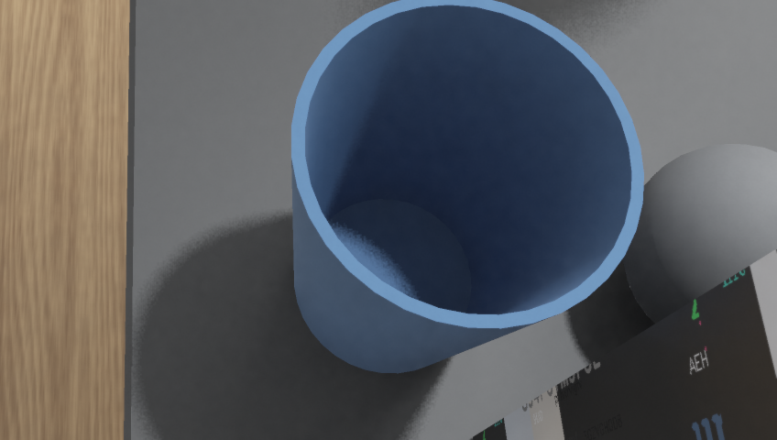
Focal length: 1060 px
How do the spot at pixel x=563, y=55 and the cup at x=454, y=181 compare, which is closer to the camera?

The spot at pixel x=563, y=55, I think.

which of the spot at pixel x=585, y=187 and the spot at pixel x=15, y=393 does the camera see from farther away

The more distant is the spot at pixel x=15, y=393.

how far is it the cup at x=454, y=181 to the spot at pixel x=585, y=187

approx 2.3 inches

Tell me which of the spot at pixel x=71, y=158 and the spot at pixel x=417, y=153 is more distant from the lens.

The farther one is the spot at pixel x=71, y=158.

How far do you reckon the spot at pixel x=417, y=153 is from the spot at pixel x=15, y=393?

roughly 36.8 inches

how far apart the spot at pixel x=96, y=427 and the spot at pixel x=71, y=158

Around 12.4 inches, point to point.

